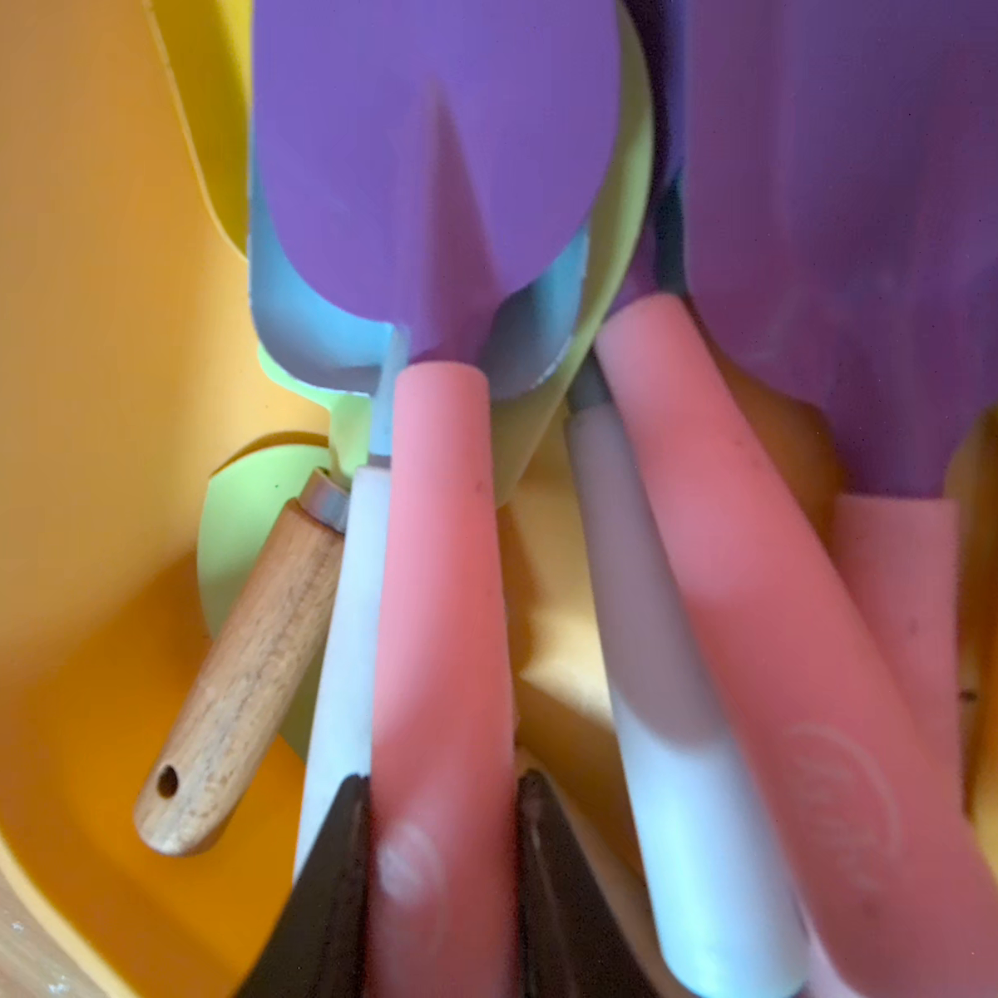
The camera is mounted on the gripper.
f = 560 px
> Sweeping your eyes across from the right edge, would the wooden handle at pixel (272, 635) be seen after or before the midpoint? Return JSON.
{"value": "after"}
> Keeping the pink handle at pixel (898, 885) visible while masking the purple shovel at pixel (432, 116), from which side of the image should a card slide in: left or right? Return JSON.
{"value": "left"}
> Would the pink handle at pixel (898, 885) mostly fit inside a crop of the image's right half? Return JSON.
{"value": "yes"}
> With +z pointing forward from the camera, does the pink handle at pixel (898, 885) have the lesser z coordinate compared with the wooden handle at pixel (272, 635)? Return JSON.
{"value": "yes"}
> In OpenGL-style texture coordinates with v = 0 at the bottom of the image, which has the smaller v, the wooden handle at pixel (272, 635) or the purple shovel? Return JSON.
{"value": "the wooden handle"}
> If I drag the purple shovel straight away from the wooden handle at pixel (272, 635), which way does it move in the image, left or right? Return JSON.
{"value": "right"}
